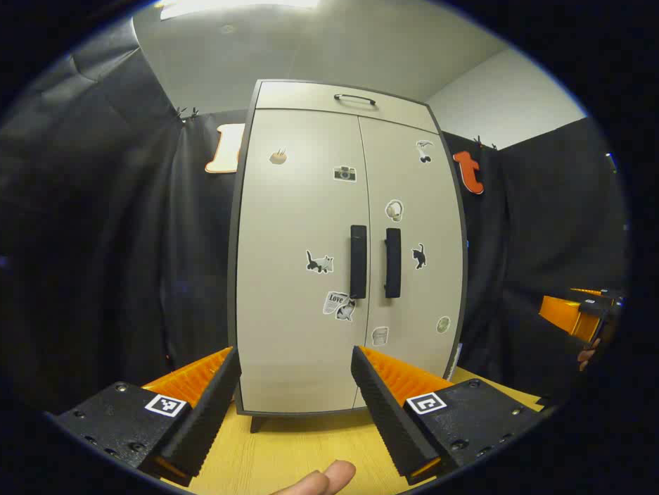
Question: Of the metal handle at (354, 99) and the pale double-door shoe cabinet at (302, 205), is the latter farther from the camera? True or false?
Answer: false

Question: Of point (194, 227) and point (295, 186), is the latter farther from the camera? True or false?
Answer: false

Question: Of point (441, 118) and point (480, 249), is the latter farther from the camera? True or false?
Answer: false

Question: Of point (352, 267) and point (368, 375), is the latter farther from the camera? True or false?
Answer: false

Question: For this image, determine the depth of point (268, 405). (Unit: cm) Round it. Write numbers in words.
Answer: thirty-six centimetres

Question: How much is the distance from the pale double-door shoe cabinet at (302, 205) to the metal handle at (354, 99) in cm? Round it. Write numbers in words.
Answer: thirty-seven centimetres

